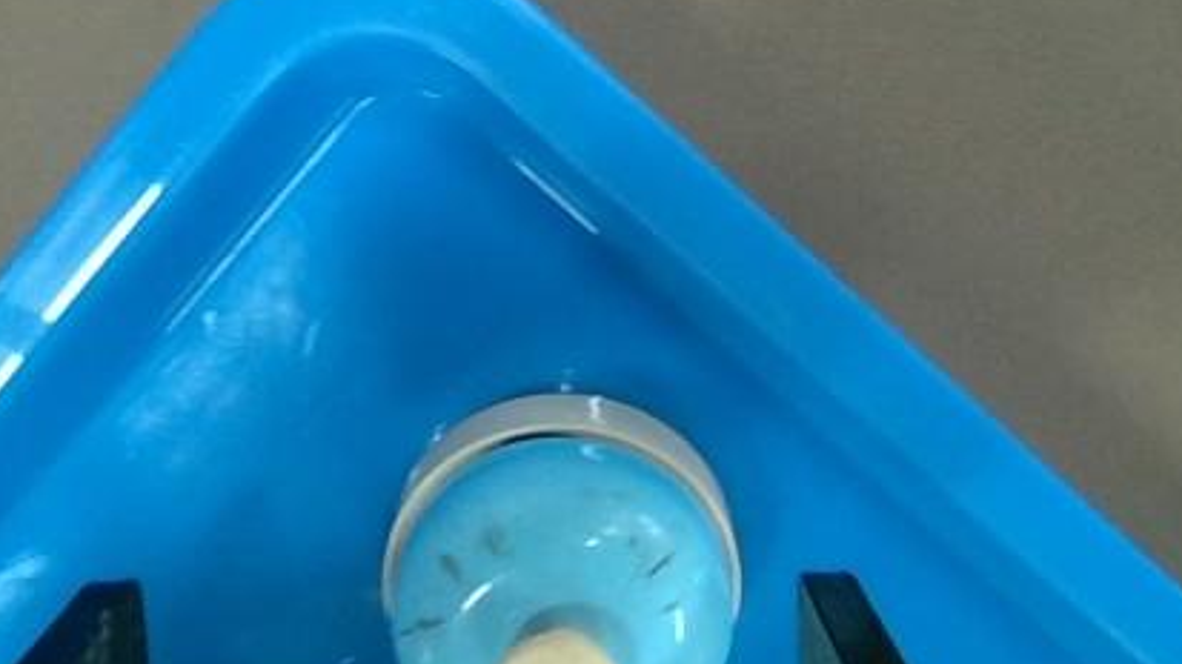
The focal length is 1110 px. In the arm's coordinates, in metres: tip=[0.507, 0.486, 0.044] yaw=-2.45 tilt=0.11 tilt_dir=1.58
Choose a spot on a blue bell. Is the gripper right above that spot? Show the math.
Blue bell: at (565, 576)
Going straight down, the gripper lands at: (476, 575)
Offset right in the image ~ 0.013 m
Offset up in the image ~ 0.001 m
Image right, in the arm's axes = (cos(yaw), sin(yaw)) = (cos(-2.45), sin(-2.45)) = (-0.770, -0.638)
Image up, in the arm's axes = (-sin(yaw), cos(yaw)) = (0.638, -0.770)
Move = offset right * image right + offset up * image up = 0.013 * (-0.770, -0.638) + 0.001 * (0.638, -0.770) = (-0.009, -0.009) m
New position = tip + move = (0.507, 0.486) + (-0.009, -0.009) = (0.498, 0.477) m
Length of the move = sqrt((-0.009)**2 + (-0.009)**2) = 0.013 m
Lined up (within 0.02 m)? 0.013 < 0.02, so yes
